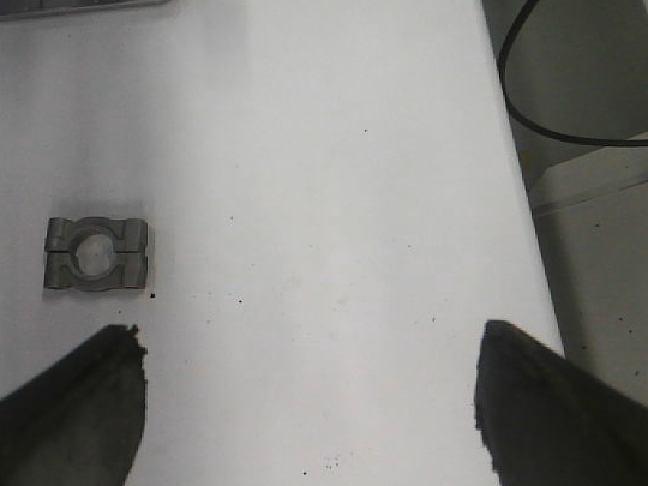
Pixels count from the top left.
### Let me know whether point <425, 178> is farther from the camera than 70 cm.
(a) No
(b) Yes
a

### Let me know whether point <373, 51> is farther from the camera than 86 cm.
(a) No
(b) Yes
a

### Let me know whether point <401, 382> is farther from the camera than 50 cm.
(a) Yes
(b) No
b

